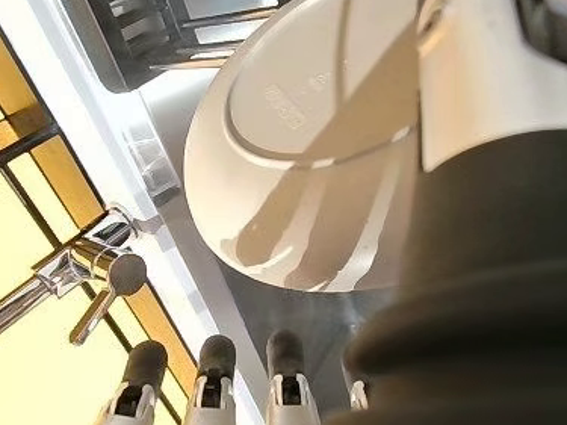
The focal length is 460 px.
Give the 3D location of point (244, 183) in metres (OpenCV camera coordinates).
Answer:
(-0.017, -0.012, 0.201)

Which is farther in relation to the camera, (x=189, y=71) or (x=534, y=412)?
(x=189, y=71)

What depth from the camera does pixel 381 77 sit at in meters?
0.197

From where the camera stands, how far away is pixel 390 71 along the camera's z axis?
0.196 meters

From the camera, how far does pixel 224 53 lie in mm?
367

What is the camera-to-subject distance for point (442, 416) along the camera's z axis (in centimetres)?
4.8

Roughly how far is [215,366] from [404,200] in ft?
0.307

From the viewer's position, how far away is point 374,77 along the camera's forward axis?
0.199 m

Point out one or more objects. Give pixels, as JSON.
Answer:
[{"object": "round white plate", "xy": [337, 153]}]

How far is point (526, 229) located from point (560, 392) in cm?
2.1

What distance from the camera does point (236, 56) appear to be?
24.6 centimetres

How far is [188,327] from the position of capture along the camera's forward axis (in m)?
0.570

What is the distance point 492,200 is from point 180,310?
20.76 inches

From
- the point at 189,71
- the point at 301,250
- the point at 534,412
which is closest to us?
the point at 534,412

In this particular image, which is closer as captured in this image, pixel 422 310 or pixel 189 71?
pixel 422 310

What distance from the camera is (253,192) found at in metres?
0.198

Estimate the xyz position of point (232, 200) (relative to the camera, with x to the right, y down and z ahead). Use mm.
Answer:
(-23, -5, 203)
